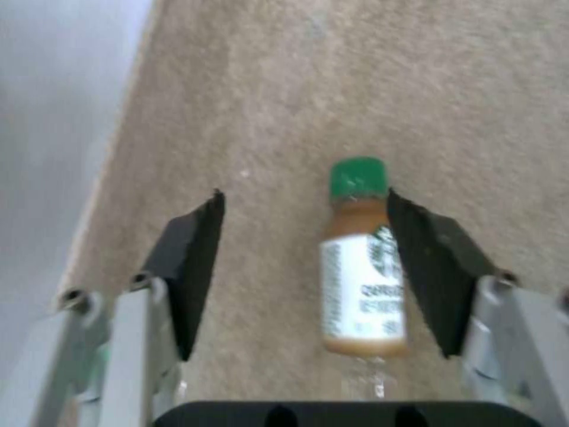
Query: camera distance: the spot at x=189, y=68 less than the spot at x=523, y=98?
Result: no
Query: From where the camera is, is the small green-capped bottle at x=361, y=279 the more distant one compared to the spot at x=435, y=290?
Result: yes
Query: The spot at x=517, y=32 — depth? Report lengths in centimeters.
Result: 18.3 cm
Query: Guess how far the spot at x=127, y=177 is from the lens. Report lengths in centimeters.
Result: 35.9 cm
